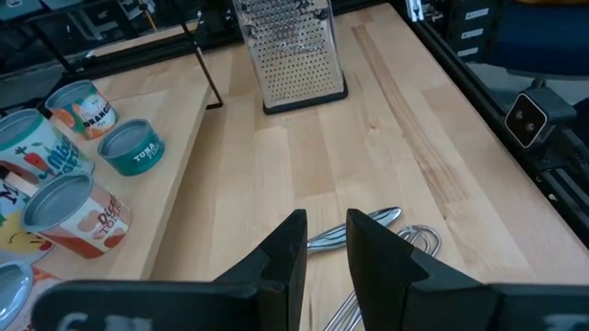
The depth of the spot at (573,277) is 22.9 cm.
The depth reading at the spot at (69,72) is 67.1 cm.
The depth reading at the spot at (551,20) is 92.8 cm.
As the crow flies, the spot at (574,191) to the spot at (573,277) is 8.4 cm.
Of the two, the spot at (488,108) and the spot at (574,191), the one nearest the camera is the spot at (574,191).
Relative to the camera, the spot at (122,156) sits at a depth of 32.8 cm.
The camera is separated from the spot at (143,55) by 65.7 cm.
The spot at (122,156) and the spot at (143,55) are 43.3 cm apart.
